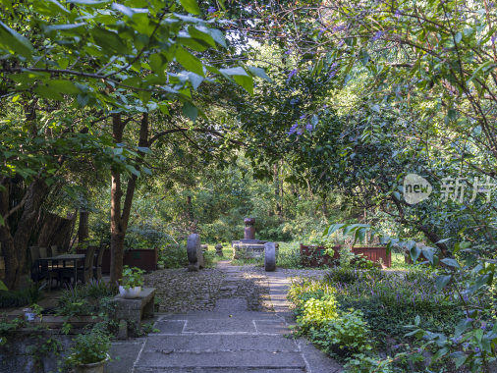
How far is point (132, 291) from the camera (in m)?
5.879
